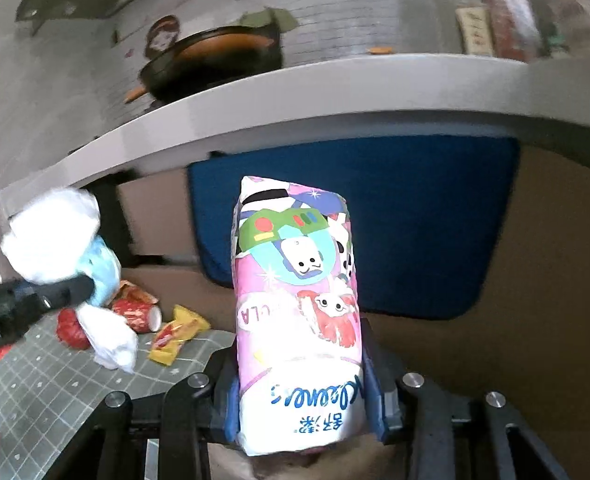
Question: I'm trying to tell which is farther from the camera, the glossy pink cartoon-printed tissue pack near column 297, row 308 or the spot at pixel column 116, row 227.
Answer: The spot at pixel column 116, row 227

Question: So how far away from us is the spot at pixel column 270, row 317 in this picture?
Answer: 93 millimetres

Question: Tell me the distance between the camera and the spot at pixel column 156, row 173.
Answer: 367 millimetres

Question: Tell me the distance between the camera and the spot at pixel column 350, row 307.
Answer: 101 millimetres

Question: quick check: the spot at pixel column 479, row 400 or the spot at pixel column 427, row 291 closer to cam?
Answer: The spot at pixel column 479, row 400

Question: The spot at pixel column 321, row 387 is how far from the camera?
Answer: 84 millimetres

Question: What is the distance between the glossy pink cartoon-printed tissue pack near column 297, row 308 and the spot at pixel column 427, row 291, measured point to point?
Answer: 271 millimetres

